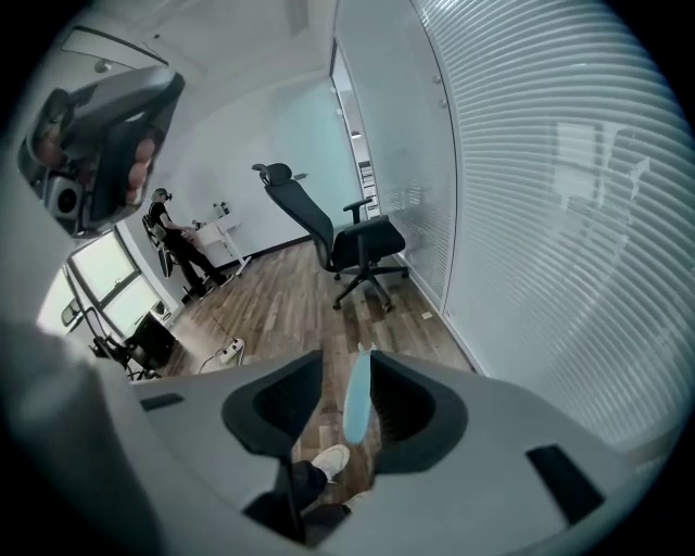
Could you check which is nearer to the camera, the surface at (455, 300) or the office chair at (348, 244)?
surface at (455, 300)
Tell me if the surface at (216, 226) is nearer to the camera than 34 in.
No.
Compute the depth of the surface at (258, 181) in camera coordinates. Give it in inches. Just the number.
82.6
